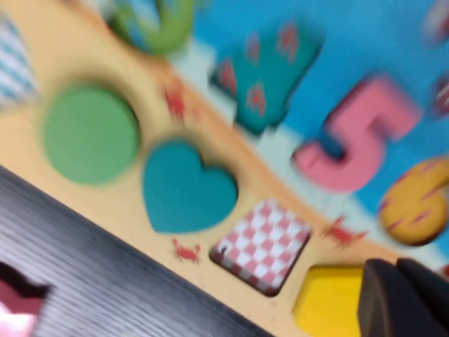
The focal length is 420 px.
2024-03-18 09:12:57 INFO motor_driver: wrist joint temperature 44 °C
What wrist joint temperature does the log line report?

44 °C

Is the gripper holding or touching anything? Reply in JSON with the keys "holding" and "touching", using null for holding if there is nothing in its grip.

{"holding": null, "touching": "possibly the yellow piece, but contact is unclear"}

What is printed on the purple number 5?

The number 5 is pink, not purple, and no print can be made out on it.

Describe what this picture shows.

A slightly blurry view looks down on a beach-coloured board with small red crab pictures and colourful shaped pieces on it, next to a dark grey surface, with a black gripper part in the lower right corner.

how wide would u say the heart @ (186, 185) is
Give it in inches.

1.4 inches

